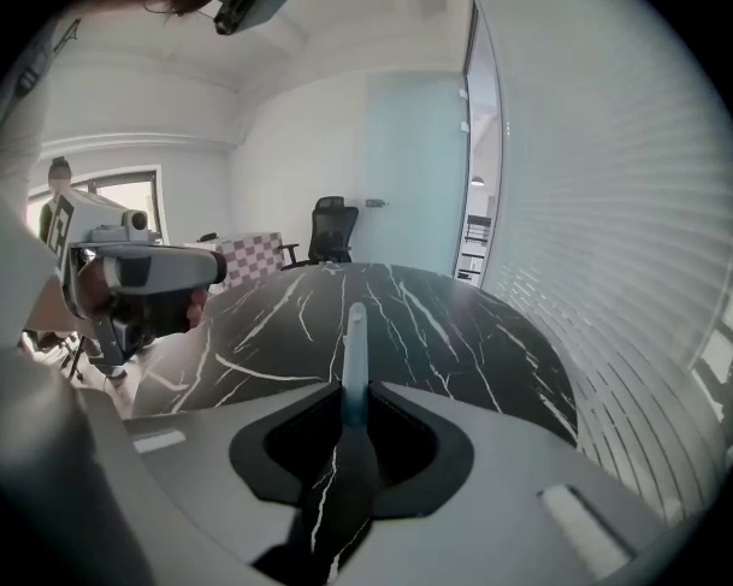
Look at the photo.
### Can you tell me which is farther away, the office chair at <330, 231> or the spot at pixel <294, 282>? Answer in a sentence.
The office chair at <330, 231> is the farther one.

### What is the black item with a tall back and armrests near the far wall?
It is a black office chair.

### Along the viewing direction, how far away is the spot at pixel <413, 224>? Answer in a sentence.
Its depth is about 167.1 cm.

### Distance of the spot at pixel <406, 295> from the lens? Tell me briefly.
Around 46.2 cm.

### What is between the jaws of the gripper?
A slim, upright blue-grey object is between the gripper's black jaws.

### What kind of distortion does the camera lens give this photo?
Wide-angle fisheye distortion

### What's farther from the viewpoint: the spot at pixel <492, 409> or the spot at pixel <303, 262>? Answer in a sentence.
The spot at pixel <303, 262> is farther.

